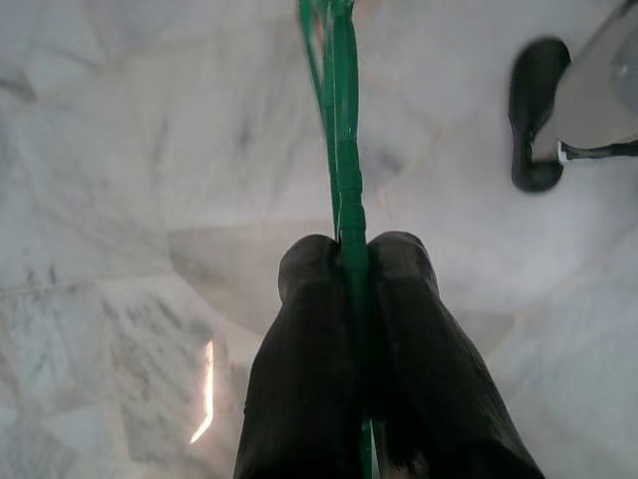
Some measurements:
Q: Estimate the camera's range to pixel (85, 329). Give it in centimetres. Round it.
A: 83
Q: Which is the far one, pixel (127, 257) or pixel (442, 162)?
A: pixel (127, 257)
Q: Judge whether pixel (518, 238) lies more than 100 cm away from the camera. (Y/N)
A: N
Q: How far off is pixel (369, 154) from whoever took this picture? Give it in centimetres. Round it.
A: 60
Q: does the camera sit more than 100 cm from pixel (452, 194)
(Y/N)
A: N
